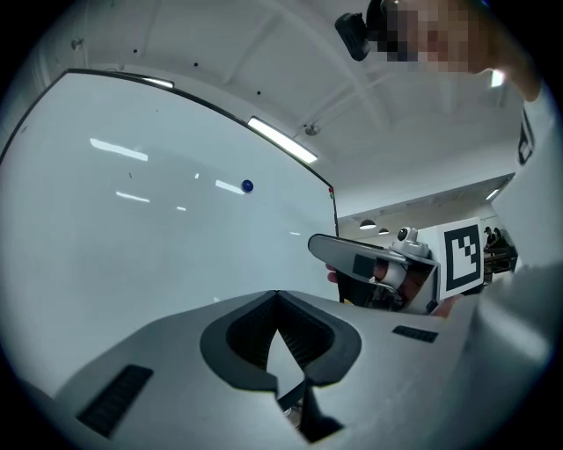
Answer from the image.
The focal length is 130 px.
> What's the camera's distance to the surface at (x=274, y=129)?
1484 mm
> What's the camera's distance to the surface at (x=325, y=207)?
604 mm
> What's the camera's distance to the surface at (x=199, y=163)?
236 mm
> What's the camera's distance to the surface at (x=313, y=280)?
445 mm
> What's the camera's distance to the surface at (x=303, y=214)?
465 mm
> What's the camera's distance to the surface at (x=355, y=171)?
2782 mm
